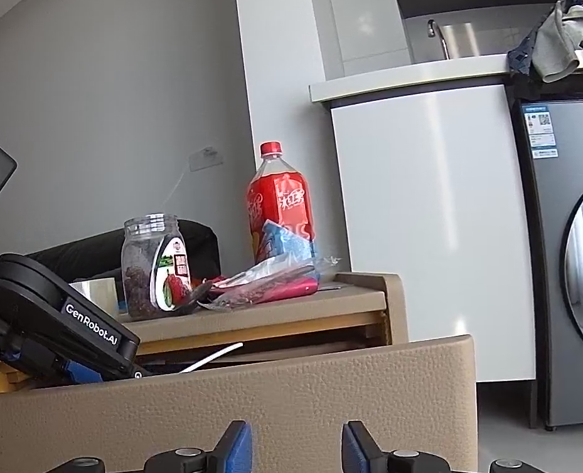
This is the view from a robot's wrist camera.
The surface at [516, 34] from the surface at [167, 62], distance? 1.6 metres
What's the range from the camera to the surface at [241, 457]? 0.1 metres
What's the depth of the surface at [167, 62] in this frame? 2.2 metres
